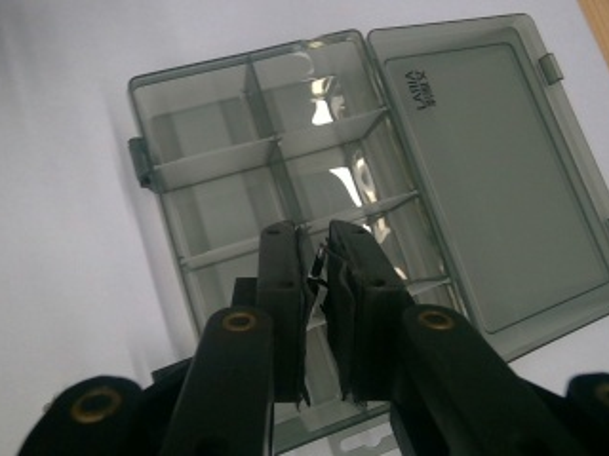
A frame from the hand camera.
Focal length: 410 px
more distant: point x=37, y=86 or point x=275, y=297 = point x=37, y=86
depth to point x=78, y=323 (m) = 0.214
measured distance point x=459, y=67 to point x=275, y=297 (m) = 0.253
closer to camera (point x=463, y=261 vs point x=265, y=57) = point x=265, y=57
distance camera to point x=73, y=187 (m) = 0.226
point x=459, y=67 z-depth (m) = 0.274
